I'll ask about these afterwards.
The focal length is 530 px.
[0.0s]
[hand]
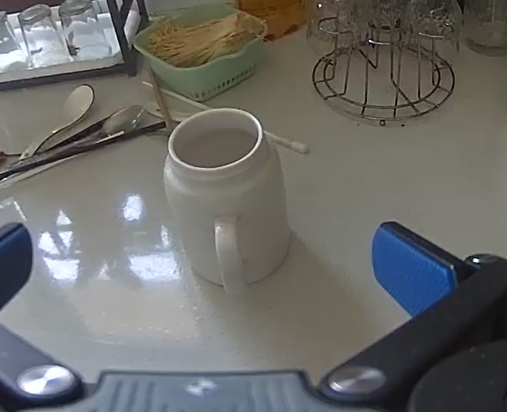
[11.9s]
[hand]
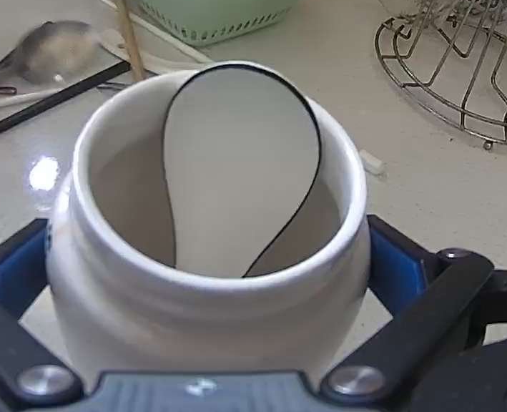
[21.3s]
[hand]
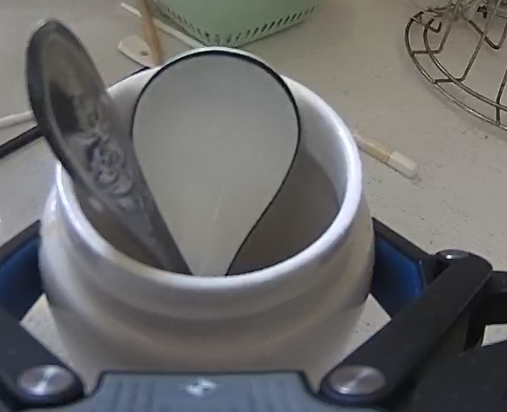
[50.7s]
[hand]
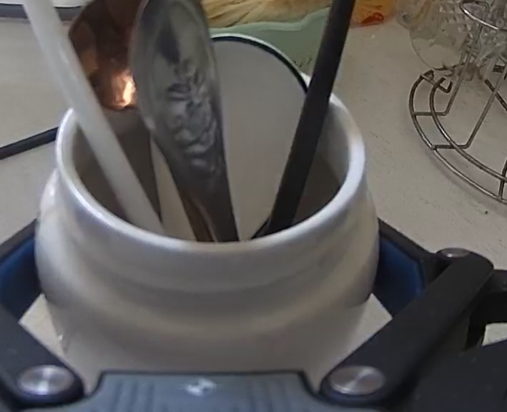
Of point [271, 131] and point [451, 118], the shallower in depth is point [271, 131].
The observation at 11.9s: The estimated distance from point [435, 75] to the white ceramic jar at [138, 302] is 342 millimetres.
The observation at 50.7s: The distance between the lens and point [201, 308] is 88 millimetres.
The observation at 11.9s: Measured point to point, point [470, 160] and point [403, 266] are 248 millimetres apart.
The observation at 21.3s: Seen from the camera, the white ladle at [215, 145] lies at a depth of 120 millimetres.
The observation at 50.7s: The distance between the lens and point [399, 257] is 108 millimetres.
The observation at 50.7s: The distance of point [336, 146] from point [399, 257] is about 27 millimetres.
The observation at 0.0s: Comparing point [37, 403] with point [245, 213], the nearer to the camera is point [37, 403].
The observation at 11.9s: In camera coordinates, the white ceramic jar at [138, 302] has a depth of 92 millimetres.
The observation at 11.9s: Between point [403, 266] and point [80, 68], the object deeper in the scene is point [80, 68].
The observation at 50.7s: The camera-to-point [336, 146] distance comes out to 112 millimetres.
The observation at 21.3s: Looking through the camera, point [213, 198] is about 124 millimetres away.
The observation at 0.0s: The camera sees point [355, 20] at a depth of 580 millimetres.
